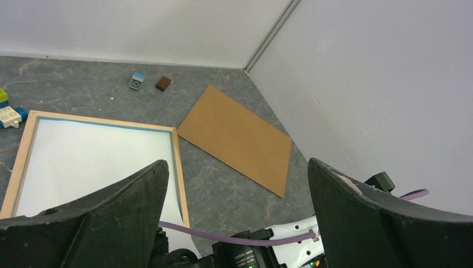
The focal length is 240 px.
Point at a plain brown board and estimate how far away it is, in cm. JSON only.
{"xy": [221, 127], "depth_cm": 83.7}
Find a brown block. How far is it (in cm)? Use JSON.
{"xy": [162, 86], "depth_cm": 78.8}
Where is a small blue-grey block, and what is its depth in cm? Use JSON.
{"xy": [138, 77], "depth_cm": 72.6}
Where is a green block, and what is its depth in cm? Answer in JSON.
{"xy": [4, 97], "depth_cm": 47.9}
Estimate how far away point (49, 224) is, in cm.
5.6
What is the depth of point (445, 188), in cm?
70.7
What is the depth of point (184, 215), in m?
0.574
